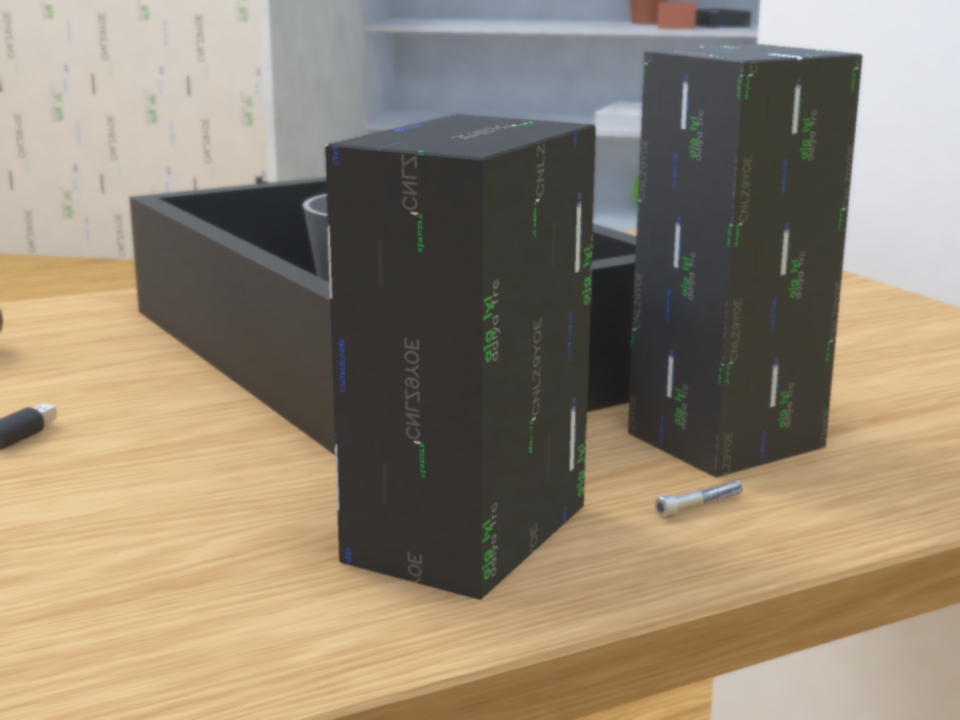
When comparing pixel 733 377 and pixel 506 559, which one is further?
pixel 733 377

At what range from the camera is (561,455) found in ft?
1.68

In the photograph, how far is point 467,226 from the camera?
42.5 centimetres

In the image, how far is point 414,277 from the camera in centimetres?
44.1

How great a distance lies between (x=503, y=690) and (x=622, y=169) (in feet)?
6.99

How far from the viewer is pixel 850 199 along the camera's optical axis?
3.293 ft

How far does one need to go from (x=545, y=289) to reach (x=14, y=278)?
312.5 centimetres

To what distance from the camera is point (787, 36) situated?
1042mm

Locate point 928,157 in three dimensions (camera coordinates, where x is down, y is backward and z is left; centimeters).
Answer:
(-14.6, -92.7, -32.4)

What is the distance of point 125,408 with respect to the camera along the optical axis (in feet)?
2.15

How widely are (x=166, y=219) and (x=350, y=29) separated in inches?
60.58

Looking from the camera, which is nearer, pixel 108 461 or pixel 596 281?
pixel 108 461

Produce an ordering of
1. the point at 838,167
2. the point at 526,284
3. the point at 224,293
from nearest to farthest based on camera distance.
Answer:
the point at 526,284
the point at 838,167
the point at 224,293

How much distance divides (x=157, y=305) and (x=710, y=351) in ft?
1.24

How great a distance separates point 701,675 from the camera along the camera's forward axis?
467 millimetres

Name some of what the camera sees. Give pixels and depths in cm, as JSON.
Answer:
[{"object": "plug", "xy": [25, 423], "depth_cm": 60.8}, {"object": "box", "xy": [459, 343], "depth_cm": 43.9}]

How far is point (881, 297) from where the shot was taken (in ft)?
2.84

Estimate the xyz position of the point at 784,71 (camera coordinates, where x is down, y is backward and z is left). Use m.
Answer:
(-0.119, -0.529, -0.126)
